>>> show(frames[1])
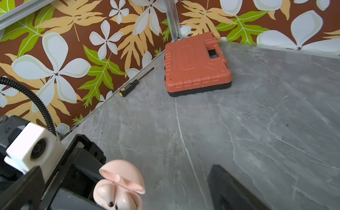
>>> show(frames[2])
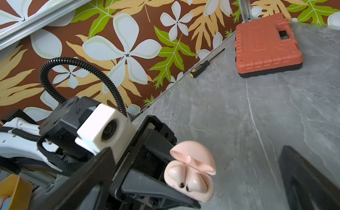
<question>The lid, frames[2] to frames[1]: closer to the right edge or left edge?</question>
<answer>left edge</answer>
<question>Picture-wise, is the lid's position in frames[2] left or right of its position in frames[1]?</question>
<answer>right</answer>
